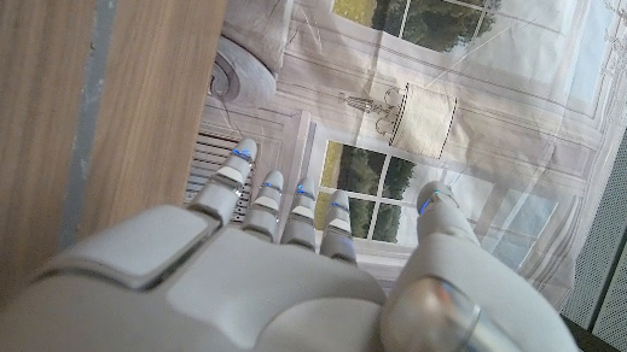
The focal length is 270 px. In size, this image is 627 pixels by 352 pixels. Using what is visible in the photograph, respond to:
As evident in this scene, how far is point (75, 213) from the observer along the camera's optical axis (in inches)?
7.82

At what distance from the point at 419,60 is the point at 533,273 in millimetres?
517

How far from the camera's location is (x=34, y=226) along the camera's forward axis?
166 mm

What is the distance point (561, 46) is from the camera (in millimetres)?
450

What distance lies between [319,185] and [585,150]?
0.54 metres

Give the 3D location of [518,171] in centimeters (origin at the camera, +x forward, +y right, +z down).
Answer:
(50.9, 41.3, -0.8)

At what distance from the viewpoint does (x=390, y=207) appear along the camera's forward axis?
1.780ft

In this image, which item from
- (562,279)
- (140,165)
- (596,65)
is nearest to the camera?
(140,165)

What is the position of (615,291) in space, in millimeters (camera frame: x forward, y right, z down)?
(957, 1184, 417)

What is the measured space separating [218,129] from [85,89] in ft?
0.94

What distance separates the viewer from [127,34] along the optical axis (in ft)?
0.68

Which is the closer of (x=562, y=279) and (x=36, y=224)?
(x=36, y=224)

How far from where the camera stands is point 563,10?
0.43 m

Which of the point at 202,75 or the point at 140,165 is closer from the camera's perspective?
the point at 140,165

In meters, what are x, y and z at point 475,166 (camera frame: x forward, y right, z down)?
(0.525, 0.331, -0.017)

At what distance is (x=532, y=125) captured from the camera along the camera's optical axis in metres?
0.48

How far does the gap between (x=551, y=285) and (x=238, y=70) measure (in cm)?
79.5

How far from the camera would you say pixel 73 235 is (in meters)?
0.20

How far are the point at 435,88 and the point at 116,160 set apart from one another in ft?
1.59

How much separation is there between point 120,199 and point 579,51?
0.73 meters

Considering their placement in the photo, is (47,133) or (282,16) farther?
(282,16)

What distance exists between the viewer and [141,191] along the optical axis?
0.29 meters

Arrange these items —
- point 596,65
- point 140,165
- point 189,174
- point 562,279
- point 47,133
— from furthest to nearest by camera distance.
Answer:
point 562,279 → point 596,65 → point 189,174 → point 140,165 → point 47,133
